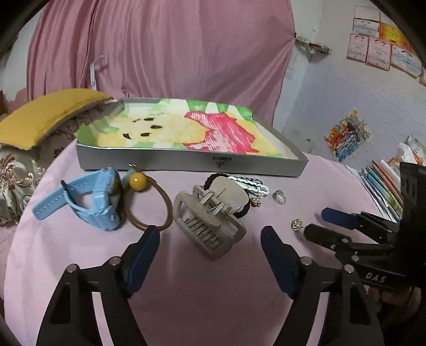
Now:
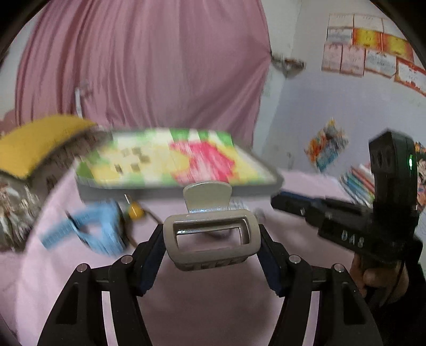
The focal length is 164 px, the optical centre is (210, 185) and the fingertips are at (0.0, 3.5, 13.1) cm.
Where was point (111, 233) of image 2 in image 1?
[106, 206]
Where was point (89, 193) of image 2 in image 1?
[89, 161]
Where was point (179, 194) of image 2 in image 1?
[191, 164]
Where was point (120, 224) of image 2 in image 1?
[117, 195]
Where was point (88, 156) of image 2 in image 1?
[96, 124]
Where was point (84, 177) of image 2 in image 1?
[85, 145]
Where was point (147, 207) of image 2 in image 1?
[152, 178]
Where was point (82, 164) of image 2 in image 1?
[84, 130]
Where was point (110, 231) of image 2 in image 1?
[104, 204]
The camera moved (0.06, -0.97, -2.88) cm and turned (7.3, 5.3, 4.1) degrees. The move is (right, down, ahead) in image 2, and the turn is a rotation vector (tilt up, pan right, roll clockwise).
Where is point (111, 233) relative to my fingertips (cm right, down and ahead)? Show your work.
In image 1: (106, 206)
Lens distortion: significant, but it mostly cancels in the depth
Without the rotation = (106, 206) rotated by (-7.3, -5.3, -4.1) degrees = (83, 239)
Disparity in x = 83 − 111 = -28 px
Pixels from centre = 83 − 210 = -127 px
Depth = (focal length × move right − pixels from centre × move ahead) ÷ disparity = (164 × 0.06 − (-127) × (-2.88)) ÷ (-28) = (9.84 − 365.76) ÷ (-28) = -355.92 ÷ (-28) = 12.7 cm
Right of the camera ≈ -9.1 cm
Down from the camera ≈ 4.4 cm
Offset = (right, down, depth) − fingertips = (-9.1, 4.4, 12.7) − (0.0, 3.5, 13.1) = (-9.1, 0.9, -0.4) cm
Between the fingers? no
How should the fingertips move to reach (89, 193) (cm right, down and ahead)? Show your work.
In image 1: (89, 161)
Lens distortion: significant, but it mostly cancels in the depth
Without the rotation = (89, 161) rotated by (-7.3, -5.3, -4.1) degrees = (64, 191)
Disparity in x = 64 − 89 = -25 px
Pixels from centre = 64 − 210 = -146 px
Depth = (focal length × move right − pixels from centre × move ahead) ÷ disparity = (164 × 0.06 − (-146) × (-2.88)) ÷ (-25) = (9.84 − 420.48) ÷ (-25) = -410.64 ÷ (-25) = 16.4 cm
Right of the camera ≈ -15.2 cm
Down from the camera ≈ 1.0 cm
Offset = (right, down, depth) − fingertips = (-15.2, 1.0, 16.4) − (0.0, 3.5, 13.1) = (-15.2, -2.5, 3.3) cm
Between the fingers? no
